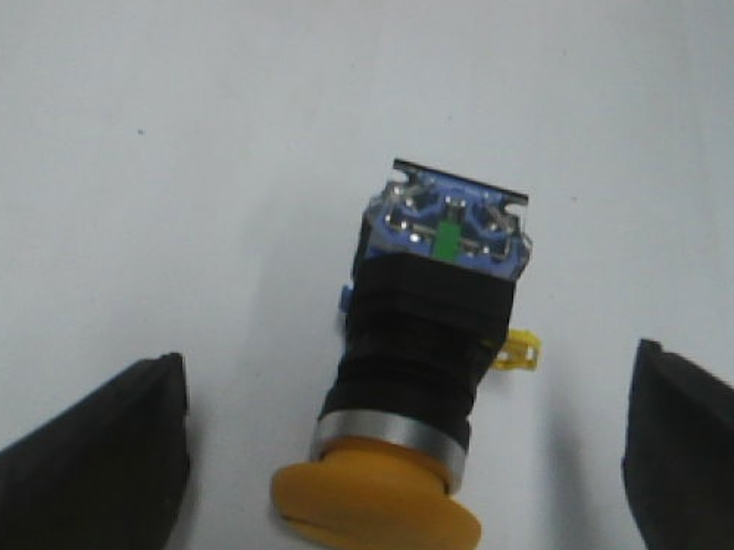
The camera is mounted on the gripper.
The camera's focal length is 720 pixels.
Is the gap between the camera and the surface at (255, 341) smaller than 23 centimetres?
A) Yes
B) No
A)
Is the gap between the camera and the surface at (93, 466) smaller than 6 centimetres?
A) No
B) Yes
A)
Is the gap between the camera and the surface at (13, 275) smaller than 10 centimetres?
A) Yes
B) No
B)
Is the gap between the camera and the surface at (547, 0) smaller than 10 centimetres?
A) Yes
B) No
B)
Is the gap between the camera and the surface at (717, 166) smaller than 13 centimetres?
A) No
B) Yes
A)
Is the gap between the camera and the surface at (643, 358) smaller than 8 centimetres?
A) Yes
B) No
B)
